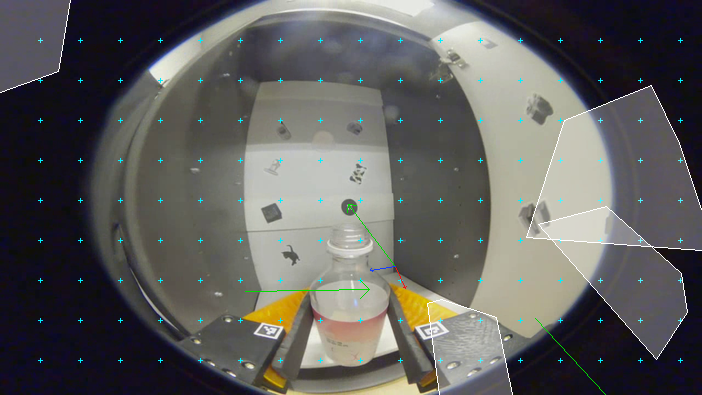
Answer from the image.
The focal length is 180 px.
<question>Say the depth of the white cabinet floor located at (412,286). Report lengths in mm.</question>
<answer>Estimated at 358 millimeters.</answer>
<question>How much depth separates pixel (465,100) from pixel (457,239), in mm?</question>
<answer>Close to 67 millimeters.</answer>
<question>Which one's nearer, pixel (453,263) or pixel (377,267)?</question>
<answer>Should be pixel (453,263).</answer>
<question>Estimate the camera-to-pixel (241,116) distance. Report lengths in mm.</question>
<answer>I'd say 273 millimeters.</answer>
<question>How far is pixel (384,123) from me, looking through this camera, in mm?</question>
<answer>Estimated at 474 millimeters.</answer>
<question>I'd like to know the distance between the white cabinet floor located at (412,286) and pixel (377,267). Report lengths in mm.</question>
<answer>Looks like 121 millimeters.</answer>
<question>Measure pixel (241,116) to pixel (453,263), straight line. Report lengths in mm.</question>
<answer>Somewhere around 538 millimeters.</answer>
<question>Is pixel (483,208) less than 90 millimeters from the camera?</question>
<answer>no</answer>
